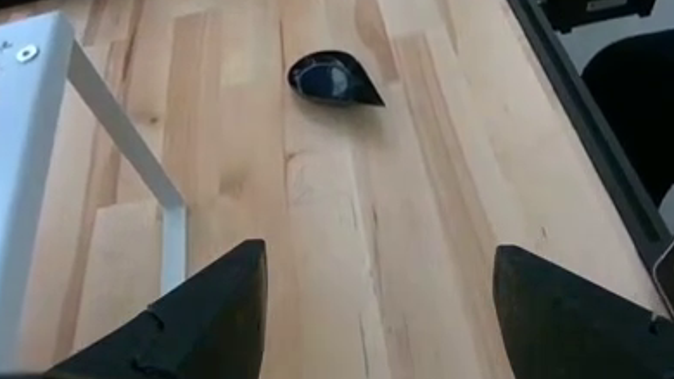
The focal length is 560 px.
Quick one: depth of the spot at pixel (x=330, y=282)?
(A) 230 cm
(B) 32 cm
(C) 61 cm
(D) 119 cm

(B)

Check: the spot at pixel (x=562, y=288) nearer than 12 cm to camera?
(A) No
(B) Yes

(B)

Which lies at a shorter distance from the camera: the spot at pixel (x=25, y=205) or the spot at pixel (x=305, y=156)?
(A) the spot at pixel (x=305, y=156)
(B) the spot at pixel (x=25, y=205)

(B)

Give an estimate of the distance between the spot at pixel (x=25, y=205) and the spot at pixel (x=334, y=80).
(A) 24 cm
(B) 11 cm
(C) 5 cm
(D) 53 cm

(A)

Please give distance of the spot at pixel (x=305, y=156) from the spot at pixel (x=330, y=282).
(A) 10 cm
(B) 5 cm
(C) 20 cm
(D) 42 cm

(A)

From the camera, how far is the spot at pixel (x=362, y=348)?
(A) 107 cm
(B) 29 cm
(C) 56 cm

(B)

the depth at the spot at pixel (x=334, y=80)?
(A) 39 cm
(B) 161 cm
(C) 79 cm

(A)

